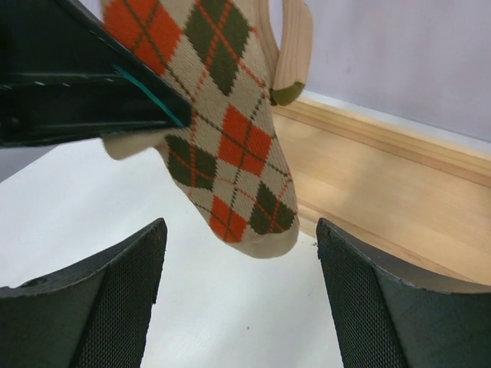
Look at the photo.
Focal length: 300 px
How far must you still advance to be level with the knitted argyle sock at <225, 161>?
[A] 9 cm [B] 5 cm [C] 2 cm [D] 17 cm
[B] 5 cm
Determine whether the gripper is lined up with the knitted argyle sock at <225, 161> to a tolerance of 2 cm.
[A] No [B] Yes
[B] Yes
